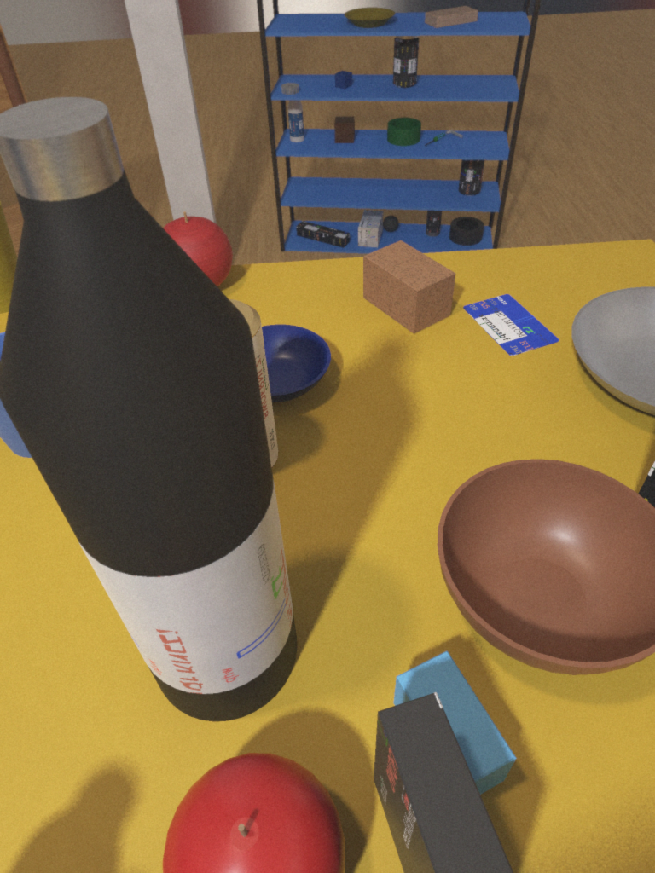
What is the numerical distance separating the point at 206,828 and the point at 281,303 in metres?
0.489

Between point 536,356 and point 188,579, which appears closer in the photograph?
point 188,579

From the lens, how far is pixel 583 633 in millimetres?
384

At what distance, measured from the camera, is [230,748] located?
350 mm

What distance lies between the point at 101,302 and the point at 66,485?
6.9 cm

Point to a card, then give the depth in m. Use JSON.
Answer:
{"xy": [510, 325], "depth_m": 0.607}

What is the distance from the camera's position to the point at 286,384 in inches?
21.81

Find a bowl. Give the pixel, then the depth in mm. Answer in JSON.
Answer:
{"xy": [553, 565], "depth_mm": 418}

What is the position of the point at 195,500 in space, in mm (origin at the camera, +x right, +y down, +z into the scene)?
(-47, 23, 224)

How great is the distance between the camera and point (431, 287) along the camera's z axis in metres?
0.577

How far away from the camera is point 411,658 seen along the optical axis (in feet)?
1.253

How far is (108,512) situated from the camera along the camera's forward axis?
21.9cm

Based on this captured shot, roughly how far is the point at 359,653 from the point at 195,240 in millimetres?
420

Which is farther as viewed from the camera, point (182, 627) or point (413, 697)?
point (413, 697)

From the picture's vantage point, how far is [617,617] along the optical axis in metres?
0.384

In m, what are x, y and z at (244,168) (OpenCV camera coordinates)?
(-0.353, -1.140, 2.681)

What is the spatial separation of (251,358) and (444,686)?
8.36 inches

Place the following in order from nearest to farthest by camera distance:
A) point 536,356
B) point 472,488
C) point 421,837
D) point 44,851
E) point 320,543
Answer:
point 421,837
point 44,851
point 472,488
point 320,543
point 536,356

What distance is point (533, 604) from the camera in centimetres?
40.0
